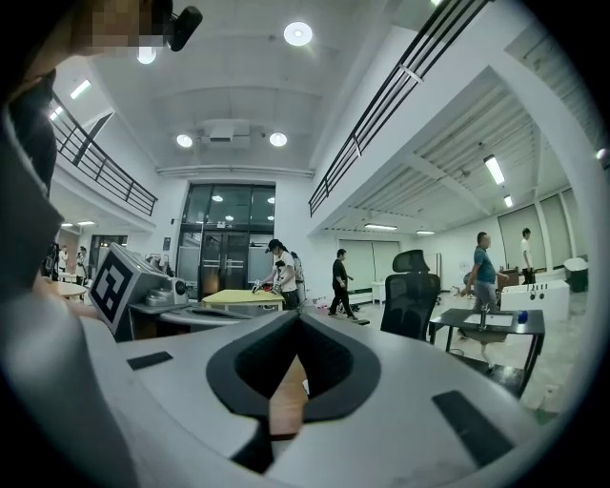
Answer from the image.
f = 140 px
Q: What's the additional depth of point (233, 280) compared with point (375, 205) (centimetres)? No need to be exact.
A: 119
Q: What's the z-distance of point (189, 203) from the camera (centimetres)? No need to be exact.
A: 449
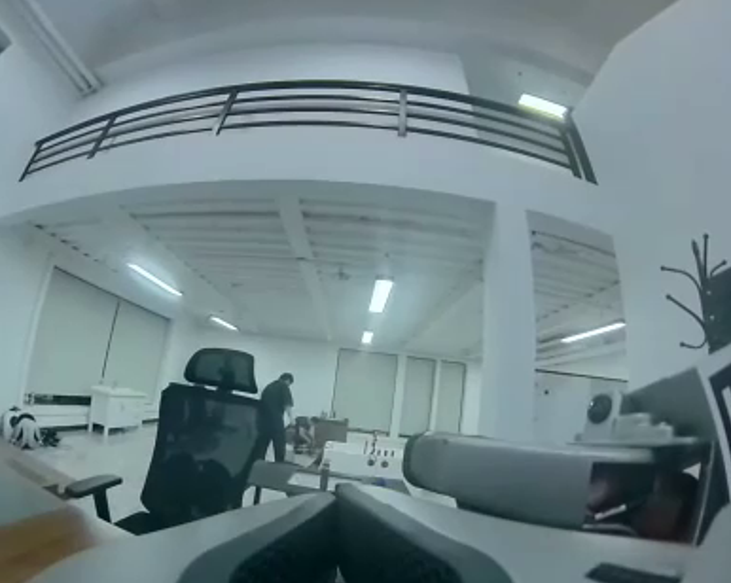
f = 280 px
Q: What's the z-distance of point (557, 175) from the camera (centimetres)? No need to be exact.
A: 193
